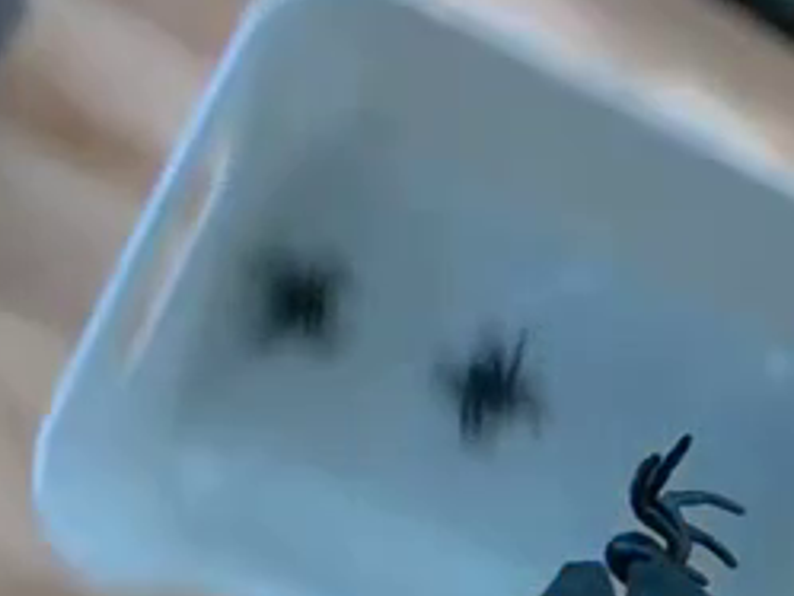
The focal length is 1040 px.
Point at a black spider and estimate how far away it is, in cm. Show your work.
Position in the image: (492, 393)
Edge pixels: (480, 341), (500, 425)
Size in pixels = √((500 - 480)² + (425 - 341)²) = 86 px
True size ≈ 2.5 cm
Depth = focal length · true size / size in pixels = 1040 · 2.5 / 86 = 30.2 cm
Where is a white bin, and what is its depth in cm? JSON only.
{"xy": [266, 479], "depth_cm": 28.8}
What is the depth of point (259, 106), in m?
0.243
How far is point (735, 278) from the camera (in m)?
0.311
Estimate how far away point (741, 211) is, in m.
0.246
